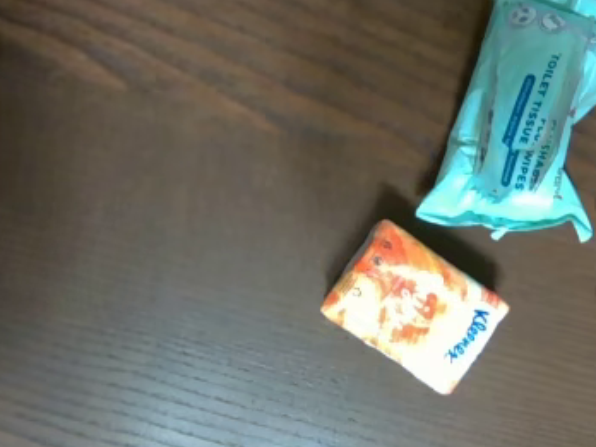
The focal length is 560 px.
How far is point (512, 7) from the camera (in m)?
0.253
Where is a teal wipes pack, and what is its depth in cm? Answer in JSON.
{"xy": [567, 43], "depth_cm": 24.2}
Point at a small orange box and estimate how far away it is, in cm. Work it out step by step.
Pixel: (406, 302)
Edges: (349, 263), (479, 352)
Size in pixels = sqrt((479 - 349)^2 + (352 - 263)^2) = 158 px
Physical size ≈ 7.3 cm
Depth = focal length * physical size / size in pixels = 560 * 7.3 / 158 = 25.9 cm
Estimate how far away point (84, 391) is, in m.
0.273
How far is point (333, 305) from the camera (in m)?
0.257
